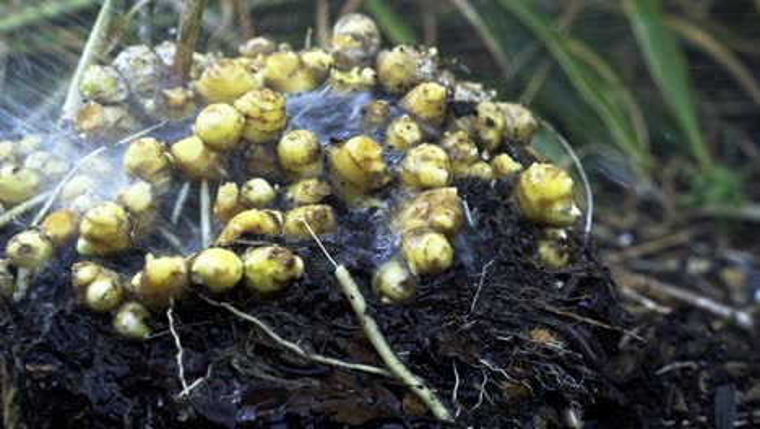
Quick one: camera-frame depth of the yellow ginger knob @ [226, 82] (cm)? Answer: 73.3 cm.
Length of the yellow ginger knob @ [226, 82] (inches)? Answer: 1.3 in.
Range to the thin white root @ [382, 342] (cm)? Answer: 67.0 cm.
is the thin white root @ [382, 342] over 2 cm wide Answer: Nope.
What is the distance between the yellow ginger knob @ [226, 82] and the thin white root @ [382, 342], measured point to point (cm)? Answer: 16.5 cm.
